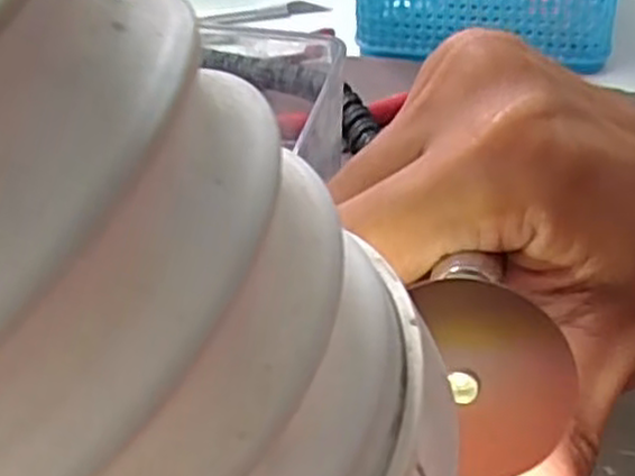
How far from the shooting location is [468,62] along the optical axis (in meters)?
0.174

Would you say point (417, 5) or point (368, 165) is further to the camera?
point (417, 5)

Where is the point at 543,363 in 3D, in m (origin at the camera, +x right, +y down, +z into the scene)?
(0.033, 0.018, 0.123)

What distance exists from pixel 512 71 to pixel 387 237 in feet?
0.144

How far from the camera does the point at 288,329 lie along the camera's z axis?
74mm

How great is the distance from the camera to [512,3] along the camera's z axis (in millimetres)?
389

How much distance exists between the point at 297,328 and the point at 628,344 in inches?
4.58

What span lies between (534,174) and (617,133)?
0.108 ft

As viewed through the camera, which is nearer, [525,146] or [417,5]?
[525,146]

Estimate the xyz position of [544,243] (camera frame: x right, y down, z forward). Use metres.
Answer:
(0.044, 0.001, 0.162)

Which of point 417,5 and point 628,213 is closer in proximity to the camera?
point 628,213

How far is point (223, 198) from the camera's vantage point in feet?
0.224

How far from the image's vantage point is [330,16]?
0.484m

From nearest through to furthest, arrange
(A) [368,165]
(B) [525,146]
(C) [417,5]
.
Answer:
(B) [525,146] < (A) [368,165] < (C) [417,5]

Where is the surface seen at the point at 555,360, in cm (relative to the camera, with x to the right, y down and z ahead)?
(3.4, 1.7, 12.3)

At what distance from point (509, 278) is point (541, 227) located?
15mm

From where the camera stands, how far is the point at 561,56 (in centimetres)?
40.1

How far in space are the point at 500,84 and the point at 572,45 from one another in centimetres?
24.9

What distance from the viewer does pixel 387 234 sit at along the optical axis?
0.538ft

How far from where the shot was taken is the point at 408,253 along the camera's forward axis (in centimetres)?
16.4

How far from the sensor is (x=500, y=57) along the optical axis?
0.566ft

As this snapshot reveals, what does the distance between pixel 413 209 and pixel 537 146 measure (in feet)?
0.086

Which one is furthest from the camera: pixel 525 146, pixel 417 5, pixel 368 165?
pixel 417 5
